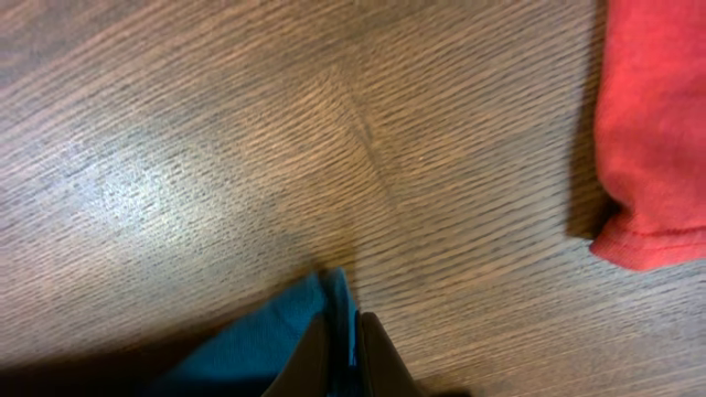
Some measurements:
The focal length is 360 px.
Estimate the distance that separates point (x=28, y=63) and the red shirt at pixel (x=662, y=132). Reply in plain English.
The red shirt at pixel (x=662, y=132) lies at a distance from point (x=28, y=63) of about 225mm.
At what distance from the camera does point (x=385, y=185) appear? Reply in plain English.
The camera depth at point (x=385, y=185) is 136mm.
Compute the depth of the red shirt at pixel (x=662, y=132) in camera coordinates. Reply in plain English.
Relative to the camera, the red shirt at pixel (x=662, y=132) sits at a depth of 119mm.
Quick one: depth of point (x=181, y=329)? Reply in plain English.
From the viewpoint of this photo, point (x=181, y=329) is 161mm away.
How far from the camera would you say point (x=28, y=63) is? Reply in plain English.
The picture puts point (x=28, y=63) at a depth of 130mm.
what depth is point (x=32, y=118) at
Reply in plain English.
The distance between the camera and point (x=32, y=118) comes out to 136mm.
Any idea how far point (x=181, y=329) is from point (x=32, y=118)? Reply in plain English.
The estimated distance from point (x=32, y=118) to point (x=181, y=329) is 104mm.
